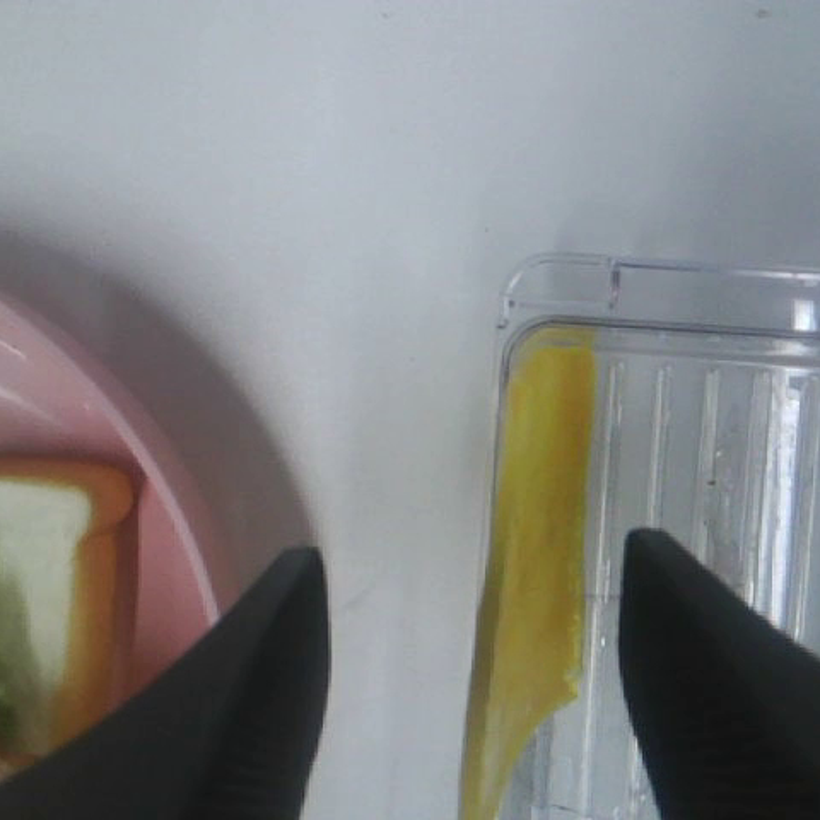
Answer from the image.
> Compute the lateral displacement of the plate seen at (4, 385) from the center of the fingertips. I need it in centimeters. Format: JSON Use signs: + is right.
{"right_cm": -10.7}
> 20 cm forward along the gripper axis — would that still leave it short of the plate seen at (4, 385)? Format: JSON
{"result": false}
